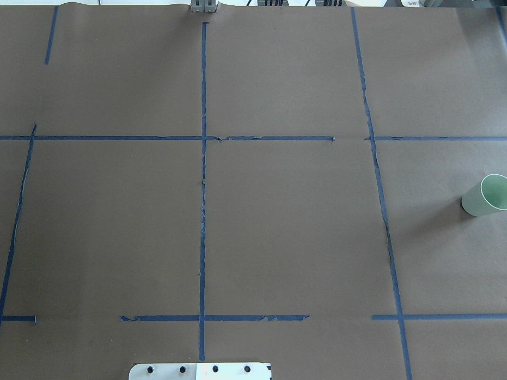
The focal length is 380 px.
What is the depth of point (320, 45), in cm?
99.4
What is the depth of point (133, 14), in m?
1.025
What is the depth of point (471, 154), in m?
0.887
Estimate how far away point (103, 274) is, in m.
0.786
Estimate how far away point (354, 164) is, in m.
0.876
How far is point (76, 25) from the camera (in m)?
1.006
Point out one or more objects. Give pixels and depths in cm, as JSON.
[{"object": "aluminium frame post", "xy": [203, 0], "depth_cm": 99.4}]
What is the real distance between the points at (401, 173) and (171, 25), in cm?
69.1
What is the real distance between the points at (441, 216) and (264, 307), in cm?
44.0
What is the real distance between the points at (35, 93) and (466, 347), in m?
1.099
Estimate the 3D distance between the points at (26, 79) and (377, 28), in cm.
92.6
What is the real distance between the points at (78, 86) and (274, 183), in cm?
53.7
